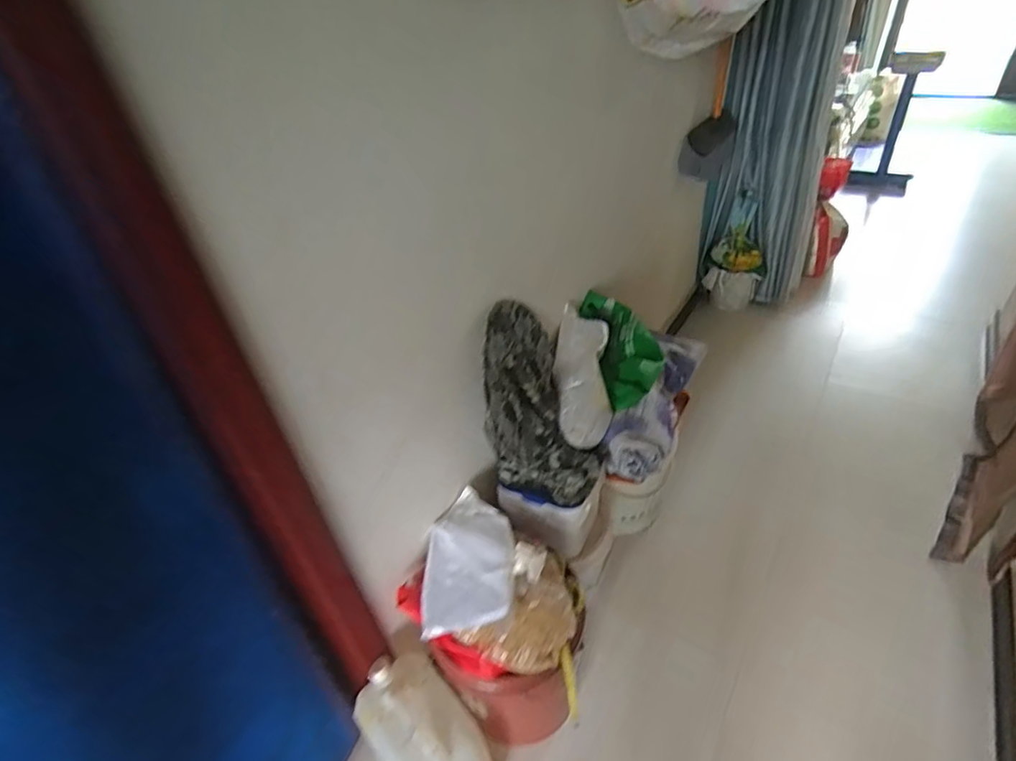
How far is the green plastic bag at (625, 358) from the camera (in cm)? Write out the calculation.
Endpoints: (591, 290), (632, 407)
Real span ≈ 31.5 cm
Apparent span = √((632 − 591)² + (407 − 290)²) = 124 px
Focal length ≈ 540 px
Depth = focal length × real span / apparent span = 540 × 31.5 / 124 = 137.2 cm
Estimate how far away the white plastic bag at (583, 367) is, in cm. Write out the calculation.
Endpoints: (574, 306), (581, 449)
Real span ≈ 34.5 cm
Apparent span = √((581 − 574)² + (449 − 306)²) = 143 px
Depth = focal length × real span / apparent span = 540 × 34.5 / 143 = 130.3 cm
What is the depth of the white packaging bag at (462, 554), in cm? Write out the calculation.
Endpoints: (470, 485), (465, 630)
Real span ≈ 28.1 cm
Apparent span = √((470 − 465)² + (630 − 485)²) = 145 px
Depth = focal length × real span / apparent span = 540 × 28.1 / 145 = 104.6 cm
